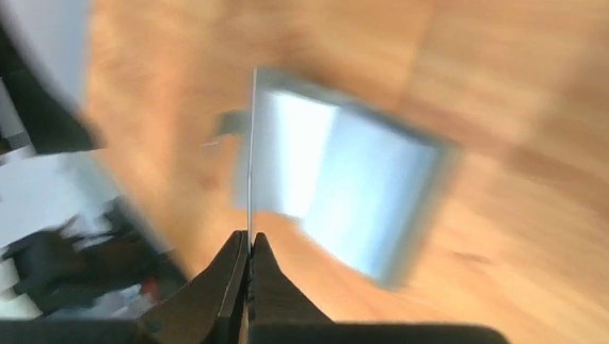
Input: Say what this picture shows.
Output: A dark pointed gripper is in front of a blurry, pale white and light-blue rectangular object with a greyish edge on a wooden surface, with dark and pale clutter at the left.
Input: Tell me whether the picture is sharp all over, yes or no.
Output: No, much of it is blurry.
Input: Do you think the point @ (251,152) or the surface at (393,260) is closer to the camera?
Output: surface at (393,260)
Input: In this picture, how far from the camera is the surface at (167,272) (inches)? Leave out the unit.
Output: 20.1
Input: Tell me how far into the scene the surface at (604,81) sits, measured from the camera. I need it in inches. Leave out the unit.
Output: 8.2
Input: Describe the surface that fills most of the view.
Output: It is a brownish-orange wooden surface with visible grain.
